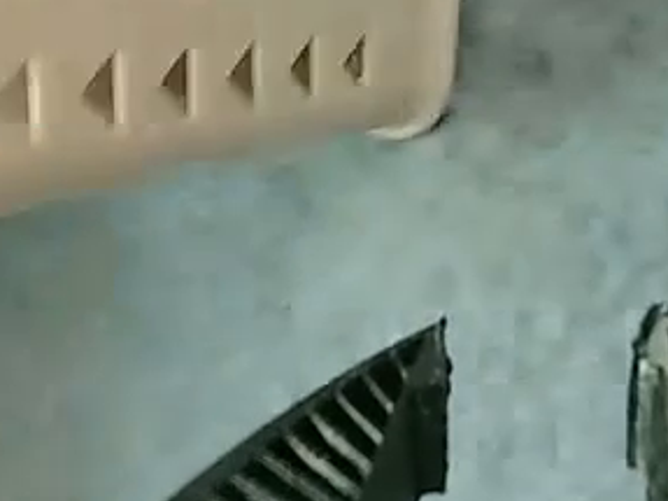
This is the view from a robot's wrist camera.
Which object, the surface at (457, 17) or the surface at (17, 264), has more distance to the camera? The surface at (17, 264) is further away.
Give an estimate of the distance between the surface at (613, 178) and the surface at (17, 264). About 23.7cm, straight-line.
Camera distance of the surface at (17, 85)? It's about 18.2cm away.
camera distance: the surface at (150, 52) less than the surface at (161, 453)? yes
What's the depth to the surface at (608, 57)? The camera is 21.4cm from the surface at (608, 57).
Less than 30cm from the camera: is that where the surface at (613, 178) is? yes
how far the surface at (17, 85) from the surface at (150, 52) It comes to 2.7cm.
